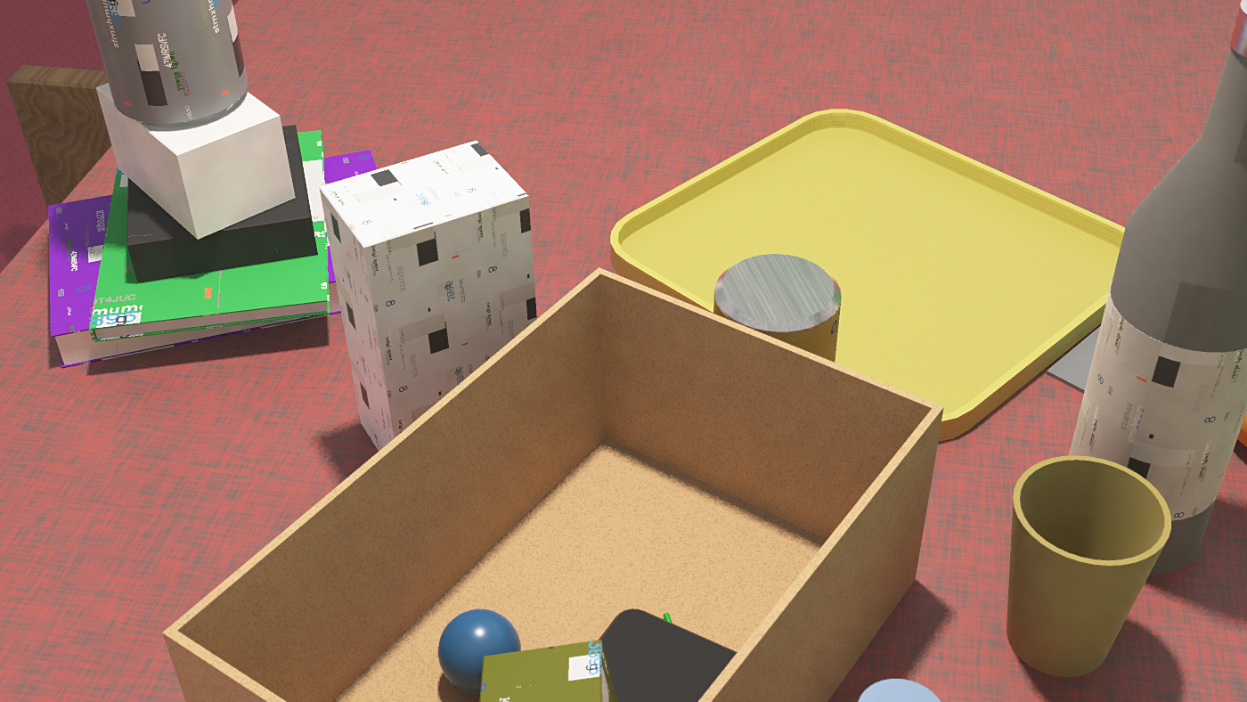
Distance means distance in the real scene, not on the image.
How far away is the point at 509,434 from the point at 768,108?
0.485 metres

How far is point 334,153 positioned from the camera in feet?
3.575

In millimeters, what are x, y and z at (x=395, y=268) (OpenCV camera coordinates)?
(-114, -41, 722)

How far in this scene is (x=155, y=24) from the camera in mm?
823

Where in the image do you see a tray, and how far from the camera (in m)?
(900,251), 0.974 m

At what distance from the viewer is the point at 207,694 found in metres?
0.586

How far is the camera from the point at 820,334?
735 mm

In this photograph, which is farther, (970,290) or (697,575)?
(970,290)

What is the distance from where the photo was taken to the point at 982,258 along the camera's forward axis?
38.05 inches

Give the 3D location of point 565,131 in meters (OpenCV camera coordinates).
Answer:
(-0.045, -0.169, 1.110)

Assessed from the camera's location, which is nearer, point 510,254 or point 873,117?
point 510,254

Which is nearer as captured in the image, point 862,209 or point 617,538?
point 617,538

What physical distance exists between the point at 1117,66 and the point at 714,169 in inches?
14.98

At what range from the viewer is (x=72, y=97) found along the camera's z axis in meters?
1.885

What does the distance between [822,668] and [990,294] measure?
0.359 meters

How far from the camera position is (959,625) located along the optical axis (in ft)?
2.387

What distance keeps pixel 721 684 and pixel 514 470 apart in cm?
23.7

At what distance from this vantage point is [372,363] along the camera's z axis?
77.1 centimetres

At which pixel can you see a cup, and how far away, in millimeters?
(1068, 589), 654 millimeters
